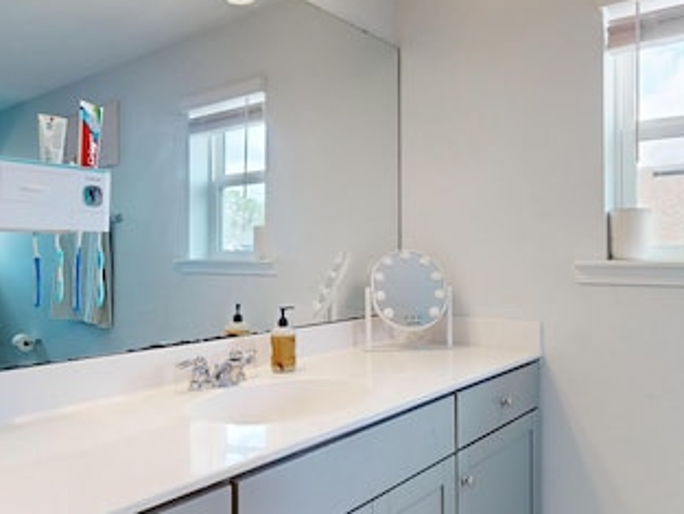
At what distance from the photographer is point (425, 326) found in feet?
6.79

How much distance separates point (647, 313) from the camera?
1.84 metres

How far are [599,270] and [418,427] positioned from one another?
0.84 metres

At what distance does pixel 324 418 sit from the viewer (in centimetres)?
119

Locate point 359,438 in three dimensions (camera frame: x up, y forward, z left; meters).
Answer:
(-0.36, 1.21, -0.03)

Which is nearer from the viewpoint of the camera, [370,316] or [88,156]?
[88,156]

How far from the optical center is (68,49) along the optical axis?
1265 millimetres

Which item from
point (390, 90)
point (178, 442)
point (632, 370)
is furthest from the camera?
point (390, 90)

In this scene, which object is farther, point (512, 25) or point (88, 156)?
point (512, 25)

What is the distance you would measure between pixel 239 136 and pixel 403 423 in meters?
0.92

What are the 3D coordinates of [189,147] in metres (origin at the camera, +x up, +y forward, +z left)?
(0.29, 1.57, 0.41)

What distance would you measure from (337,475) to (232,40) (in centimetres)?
120

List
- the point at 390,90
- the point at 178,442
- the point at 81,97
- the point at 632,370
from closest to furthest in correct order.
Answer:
the point at 178,442
the point at 81,97
the point at 632,370
the point at 390,90

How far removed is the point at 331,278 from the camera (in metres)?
2.06

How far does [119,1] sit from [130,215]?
516mm

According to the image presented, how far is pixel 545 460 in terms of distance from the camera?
79.0 inches

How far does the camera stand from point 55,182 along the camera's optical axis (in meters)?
1.23

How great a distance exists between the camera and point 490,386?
172cm

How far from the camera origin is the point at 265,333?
5.80ft

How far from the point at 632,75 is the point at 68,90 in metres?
1.61

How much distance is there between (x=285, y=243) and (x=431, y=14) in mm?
1013

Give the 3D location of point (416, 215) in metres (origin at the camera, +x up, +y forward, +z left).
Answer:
(0.15, 2.25, -0.26)

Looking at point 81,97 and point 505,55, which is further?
point 505,55
